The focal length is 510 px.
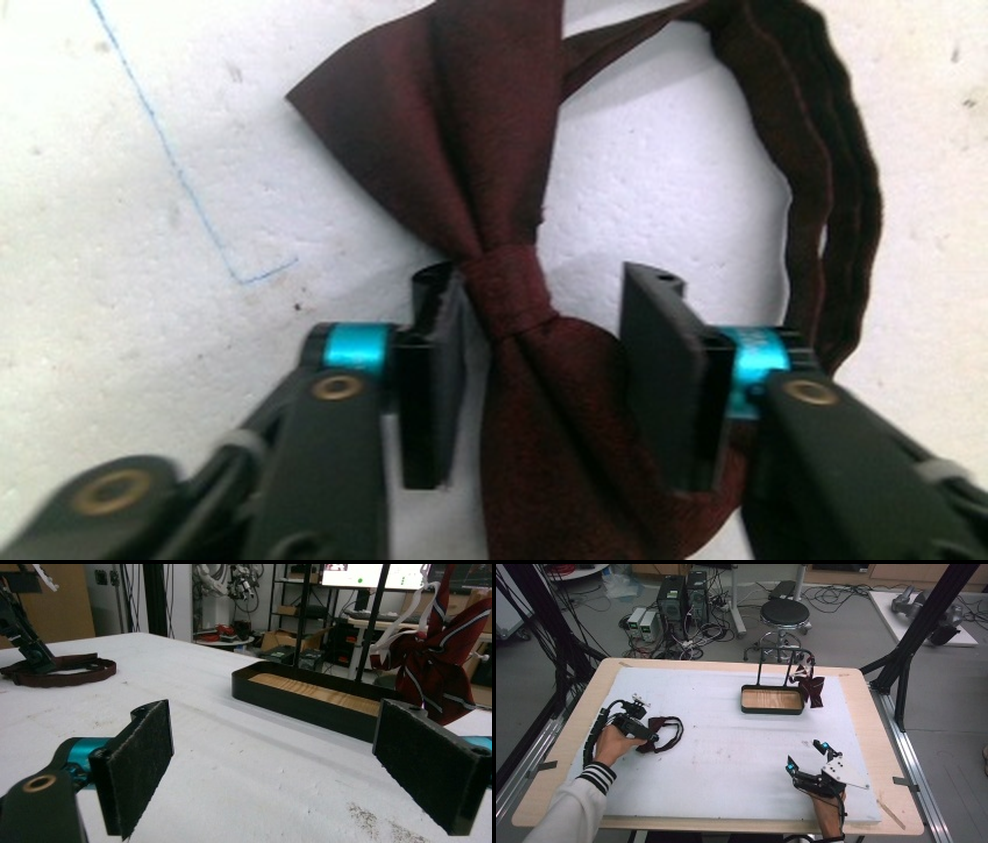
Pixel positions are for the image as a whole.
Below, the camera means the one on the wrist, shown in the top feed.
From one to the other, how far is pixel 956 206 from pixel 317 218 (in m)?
0.157

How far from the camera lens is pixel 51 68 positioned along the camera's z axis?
0.107 meters

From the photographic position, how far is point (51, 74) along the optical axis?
10.7 centimetres

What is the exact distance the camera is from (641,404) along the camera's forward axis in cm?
8.3

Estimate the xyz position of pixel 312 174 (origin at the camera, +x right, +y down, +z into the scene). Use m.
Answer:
(-0.040, -0.023, 0.112)

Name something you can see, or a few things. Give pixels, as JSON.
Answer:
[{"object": "dark red bow tie", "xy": [513, 211]}]

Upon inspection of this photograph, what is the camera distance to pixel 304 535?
46 millimetres

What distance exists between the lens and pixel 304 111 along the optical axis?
10.9 cm

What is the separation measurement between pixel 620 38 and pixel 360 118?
0.058m

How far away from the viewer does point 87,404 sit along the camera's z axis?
0.345ft

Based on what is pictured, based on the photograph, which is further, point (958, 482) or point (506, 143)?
point (506, 143)

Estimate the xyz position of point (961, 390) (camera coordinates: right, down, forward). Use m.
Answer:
(0.116, 0.028, 0.125)

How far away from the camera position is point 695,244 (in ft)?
0.393

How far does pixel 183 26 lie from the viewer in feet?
0.362

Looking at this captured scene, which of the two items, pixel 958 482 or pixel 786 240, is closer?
pixel 958 482

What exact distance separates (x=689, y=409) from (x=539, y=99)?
5.5 cm

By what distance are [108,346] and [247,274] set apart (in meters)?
0.032

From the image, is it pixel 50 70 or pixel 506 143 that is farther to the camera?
pixel 50 70
